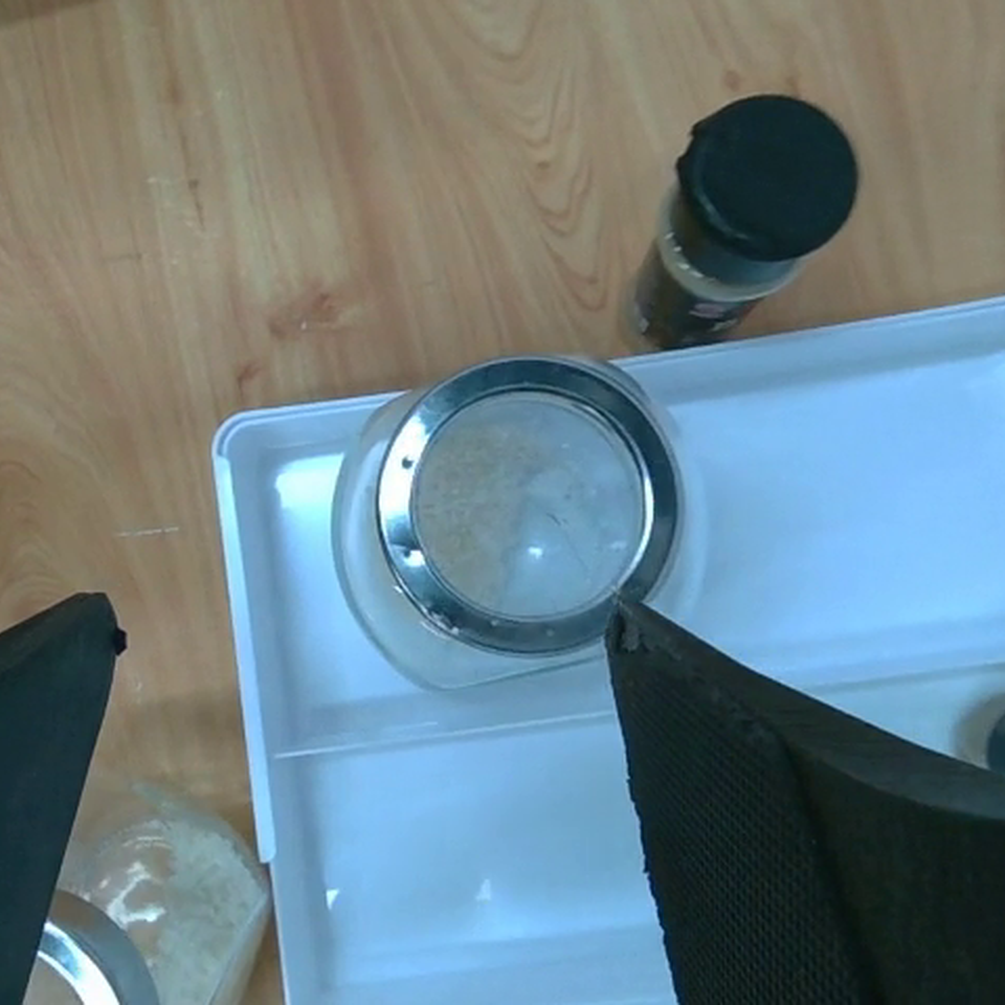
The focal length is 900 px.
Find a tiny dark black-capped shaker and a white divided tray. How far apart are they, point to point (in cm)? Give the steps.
Tiny dark black-capped shaker: at (756, 208), depth ≈ 20.8 cm
White divided tray: at (941, 570), depth ≈ 29.1 cm
Difference across the image ≈ 13.1 cm
Depth difference = 29.1 - 20.8 = 8.3 cm
Straight-line distance = √(difference across the image² + depth difference²) = √(13.1² + 8.3²) = 15.5 cm
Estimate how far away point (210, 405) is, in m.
0.324
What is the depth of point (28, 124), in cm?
34.4
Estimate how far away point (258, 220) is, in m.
0.331
